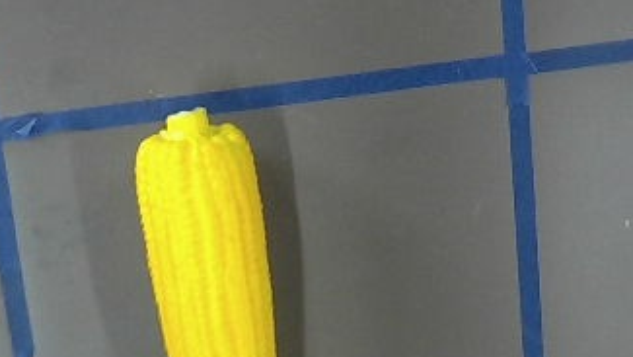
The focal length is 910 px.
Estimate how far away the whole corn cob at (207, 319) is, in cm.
38.9
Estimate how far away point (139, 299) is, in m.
0.415
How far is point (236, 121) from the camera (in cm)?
40.3
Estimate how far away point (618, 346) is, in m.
0.437
